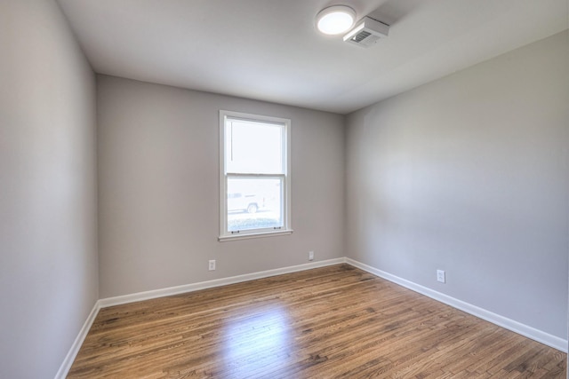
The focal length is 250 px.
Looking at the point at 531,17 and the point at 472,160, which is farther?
the point at 472,160

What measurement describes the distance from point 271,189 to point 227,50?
1.96 m

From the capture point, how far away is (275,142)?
378cm

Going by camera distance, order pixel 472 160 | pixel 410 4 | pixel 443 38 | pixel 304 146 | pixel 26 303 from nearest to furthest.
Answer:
pixel 26 303
pixel 410 4
pixel 443 38
pixel 472 160
pixel 304 146

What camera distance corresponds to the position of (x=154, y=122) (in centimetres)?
295

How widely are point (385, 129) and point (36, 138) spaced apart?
3.53 metres

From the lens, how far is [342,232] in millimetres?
4297

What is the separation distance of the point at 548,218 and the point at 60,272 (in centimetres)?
368

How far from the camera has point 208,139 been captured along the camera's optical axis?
3238 millimetres

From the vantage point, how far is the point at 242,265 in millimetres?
3471

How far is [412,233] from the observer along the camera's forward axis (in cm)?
316

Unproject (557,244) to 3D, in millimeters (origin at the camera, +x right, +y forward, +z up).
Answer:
(2170, 2023, -438)

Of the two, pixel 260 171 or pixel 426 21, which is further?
pixel 260 171

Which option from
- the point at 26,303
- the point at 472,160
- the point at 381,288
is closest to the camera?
the point at 26,303

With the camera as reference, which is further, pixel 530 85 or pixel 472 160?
pixel 472 160

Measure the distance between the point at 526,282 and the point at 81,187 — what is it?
3.92 m

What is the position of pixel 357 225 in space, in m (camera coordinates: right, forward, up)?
(1.16, 4.05, -0.58)

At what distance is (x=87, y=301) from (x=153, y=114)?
2.01 metres

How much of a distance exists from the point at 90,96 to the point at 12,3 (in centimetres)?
146

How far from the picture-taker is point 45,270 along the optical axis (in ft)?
4.95

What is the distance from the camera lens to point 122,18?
1.83 m

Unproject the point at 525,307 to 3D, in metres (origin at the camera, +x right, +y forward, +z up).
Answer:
(2.09, 2.20, -1.02)

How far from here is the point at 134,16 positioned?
181 cm
